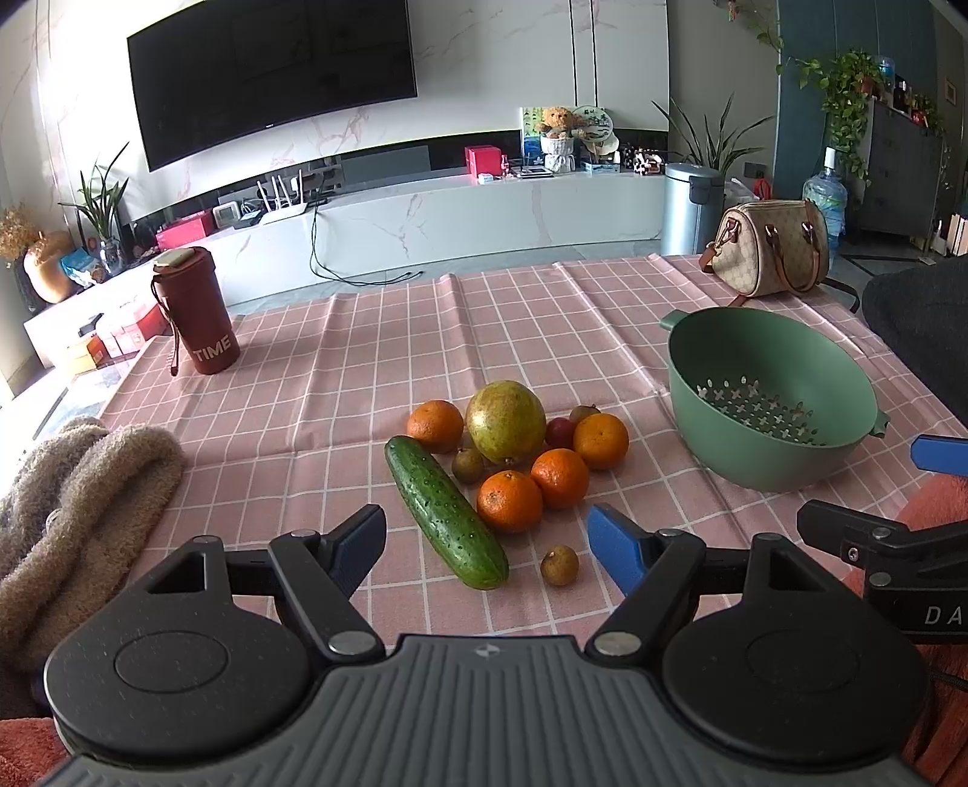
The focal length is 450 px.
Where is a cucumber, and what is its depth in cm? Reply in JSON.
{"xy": [446, 513], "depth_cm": 28.4}
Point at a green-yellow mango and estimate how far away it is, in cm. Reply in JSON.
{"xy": [506, 419], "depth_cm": 32.5}
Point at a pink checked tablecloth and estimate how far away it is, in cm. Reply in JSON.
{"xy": [339, 388], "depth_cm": 45.9}
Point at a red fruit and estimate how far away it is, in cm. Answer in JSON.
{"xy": [560, 431], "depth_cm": 35.2}
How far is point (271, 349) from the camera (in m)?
0.537
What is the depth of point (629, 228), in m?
1.801
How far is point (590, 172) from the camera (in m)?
1.694
